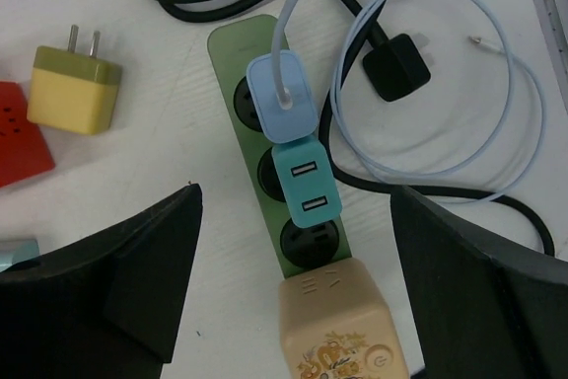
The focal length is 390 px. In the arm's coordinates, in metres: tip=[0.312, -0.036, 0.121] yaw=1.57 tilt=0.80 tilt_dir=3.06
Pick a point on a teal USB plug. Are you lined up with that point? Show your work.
Teal USB plug: pixel (302, 161)
Where the gripper would land if it went straight down: (290, 178)
Offset right in the image ~ 0.006 m
Offset up in the image ~ 0.008 m
Image right, in the arm's axes = (cos(yaw), sin(yaw)) = (cos(1.57), sin(1.57)) = (0.001, 1.000)
Image up, in the arm's axes = (-sin(yaw), cos(yaw)) = (-1.000, 0.001)
Move = offset right * image right + offset up * image up = 0.006 * (0.001, 1.000) + 0.008 * (-1.000, 0.001) = (-0.008, 0.006) m
New position = tip + move = (0.312, -0.036) + (-0.008, 0.006) = (0.304, -0.030) m
Length of the move = sqrt((-0.008)**2 + 0.006**2) = 0.010 m
Lined up (within 0.02 m)? 0.010 < 0.02, so yes
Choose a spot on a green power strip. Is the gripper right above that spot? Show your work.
Green power strip: pixel (238, 42)
Where the gripper would land if it went straight down: (290, 178)
Offset right in the image ~ -0.027 m
Offset up in the image ~ 0.072 m
Image right, in the arm's axes = (cos(yaw), sin(yaw)) = (cos(1.57), sin(1.57)) = (0.001, 1.000)
Image up, in the arm's axes = (-sin(yaw), cos(yaw)) = (-1.000, 0.001)
Move = offset right * image right + offset up * image up = -0.027 * (0.001, 1.000) + 0.072 * (-1.000, 0.001) = (-0.072, -0.027) m
New position = tip + move = (0.312, -0.036) + (-0.072, -0.027) = (0.240, -0.063) m
Length of the move = sqrt((-0.072)**2 + (-0.027)**2) = 0.077 m
Lined up (within 0.02 m)? 0.077 >= 0.02, so no
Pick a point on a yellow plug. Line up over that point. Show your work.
Yellow plug: pixel (73, 92)
Where the gripper would land if it went straight down: (290, 178)
Offset right in the image ~ -0.121 m
Offset up in the image ~ 0.044 m
Image right, in the arm's axes = (cos(yaw), sin(yaw)) = (cos(1.57), sin(1.57)) = (0.001, 1.000)
Image up, in the arm's axes = (-sin(yaw), cos(yaw)) = (-1.000, 0.001)
Move = offset right * image right + offset up * image up = -0.121 * (0.001, 1.000) + 0.044 * (-1.000, 0.001) = (-0.044, -0.121) m
New position = tip + move = (0.312, -0.036) + (-0.044, -0.121) = (0.268, -0.157) m
Length of the move = sqrt((-0.044)**2 + (-0.121)**2) = 0.129 m
Lined up to begin with (within 0.02 m)? 0.129 >= 0.02, so no
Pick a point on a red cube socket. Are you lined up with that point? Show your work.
Red cube socket: pixel (12, 151)
Where the gripper would land if it went straight down: (290, 178)
Offset right in the image ~ -0.150 m
Offset up in the image ~ 0.011 m
Image right, in the arm's axes = (cos(yaw), sin(yaw)) = (cos(1.57), sin(1.57)) = (0.001, 1.000)
Image up, in the arm's axes = (-sin(yaw), cos(yaw)) = (-1.000, 0.001)
Move = offset right * image right + offset up * image up = -0.150 * (0.001, 1.000) + 0.011 * (-1.000, 0.001) = (-0.011, -0.150) m
New position = tip + move = (0.312, -0.036) + (-0.011, -0.150) = (0.301, -0.186) m
Length of the move = sqrt((-0.011)**2 + (-0.150)**2) = 0.150 m
Lined up (within 0.02 m)? 0.150 >= 0.02, so no
